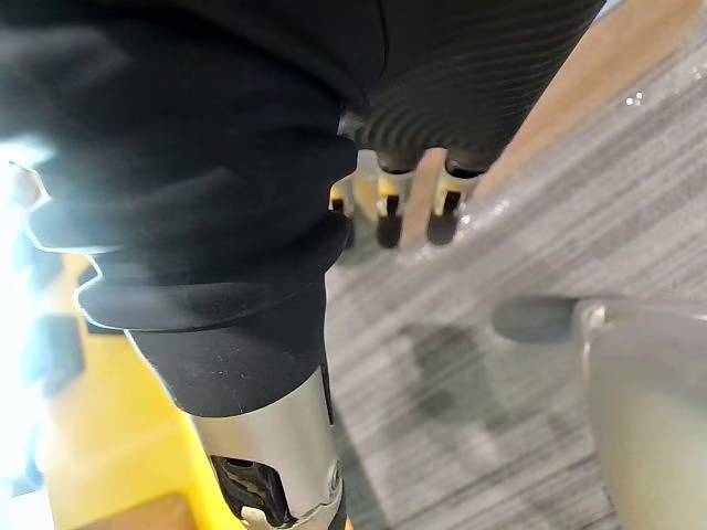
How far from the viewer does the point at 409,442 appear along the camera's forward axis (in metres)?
0.511

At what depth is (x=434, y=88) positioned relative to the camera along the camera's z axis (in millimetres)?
71

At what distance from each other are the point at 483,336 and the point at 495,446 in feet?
0.500

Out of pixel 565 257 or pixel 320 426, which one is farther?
pixel 565 257

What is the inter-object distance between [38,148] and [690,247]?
61.0 cm

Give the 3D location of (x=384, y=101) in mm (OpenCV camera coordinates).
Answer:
(9, -39, 73)

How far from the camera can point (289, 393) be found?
7.6 cm

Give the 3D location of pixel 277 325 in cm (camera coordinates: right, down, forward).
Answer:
(-1.4, 0.9, 6.9)

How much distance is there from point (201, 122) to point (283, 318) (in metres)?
0.039

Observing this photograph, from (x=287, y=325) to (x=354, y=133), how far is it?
50mm

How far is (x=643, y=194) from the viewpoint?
44.2 cm

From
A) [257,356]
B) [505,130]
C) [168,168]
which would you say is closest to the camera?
[168,168]

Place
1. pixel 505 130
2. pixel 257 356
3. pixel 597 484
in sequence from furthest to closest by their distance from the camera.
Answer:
pixel 597 484
pixel 505 130
pixel 257 356

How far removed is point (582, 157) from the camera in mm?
471

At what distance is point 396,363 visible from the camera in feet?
1.750

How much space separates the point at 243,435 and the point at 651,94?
643 millimetres

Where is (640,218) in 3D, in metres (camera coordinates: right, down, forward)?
(0.392, -0.083, 0.441)

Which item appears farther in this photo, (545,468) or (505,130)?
(545,468)

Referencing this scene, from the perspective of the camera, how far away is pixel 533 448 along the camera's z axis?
0.451 m

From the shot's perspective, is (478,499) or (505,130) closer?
(505,130)

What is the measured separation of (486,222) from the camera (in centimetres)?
50.9

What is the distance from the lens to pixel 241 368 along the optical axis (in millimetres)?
69
